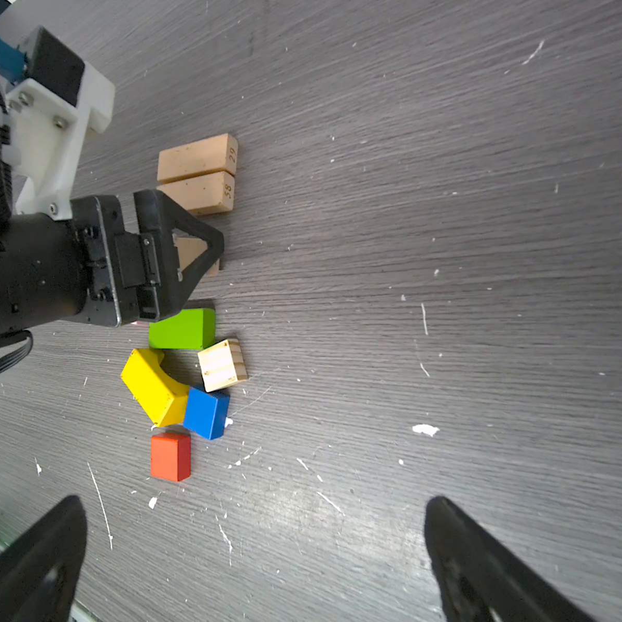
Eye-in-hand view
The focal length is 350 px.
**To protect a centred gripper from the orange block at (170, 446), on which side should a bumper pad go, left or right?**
Left.

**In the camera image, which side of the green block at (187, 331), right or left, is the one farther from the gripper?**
Left.

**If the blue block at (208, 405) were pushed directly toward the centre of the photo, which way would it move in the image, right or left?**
Right.

